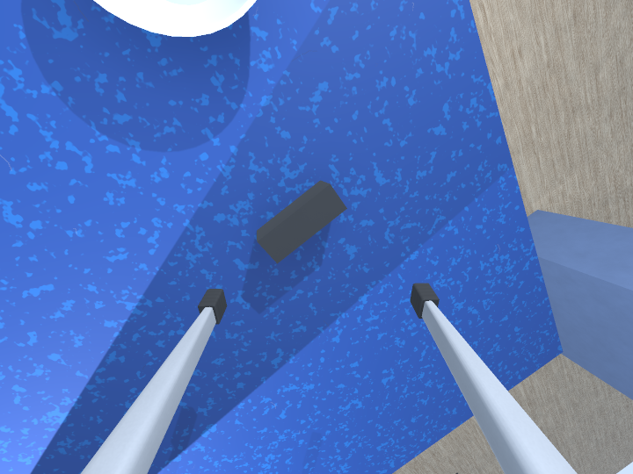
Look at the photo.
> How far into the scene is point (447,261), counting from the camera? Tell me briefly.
The distance between the lens and point (447,261) is 26.3 cm.
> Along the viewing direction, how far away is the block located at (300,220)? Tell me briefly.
From where the picture was taken, the block located at (300,220) is about 18.5 cm away.
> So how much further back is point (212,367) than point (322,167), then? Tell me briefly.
The depth of point (212,367) exceeds that of point (322,167) by 3.2 cm.
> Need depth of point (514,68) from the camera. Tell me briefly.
Relative to the camera, point (514,68) sits at a depth of 107.3 cm.
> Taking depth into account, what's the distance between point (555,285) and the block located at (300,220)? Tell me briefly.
The distance separating point (555,285) and the block located at (300,220) is roughly 143.1 cm.
